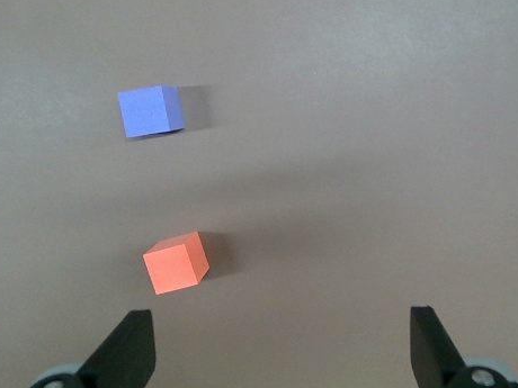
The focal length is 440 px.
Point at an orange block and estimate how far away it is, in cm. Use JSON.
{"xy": [177, 264], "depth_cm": 59.1}
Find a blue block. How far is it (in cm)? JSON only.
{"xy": [152, 110], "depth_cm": 56.4}
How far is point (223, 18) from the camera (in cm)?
60.3
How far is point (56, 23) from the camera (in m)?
0.61
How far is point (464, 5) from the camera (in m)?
0.59
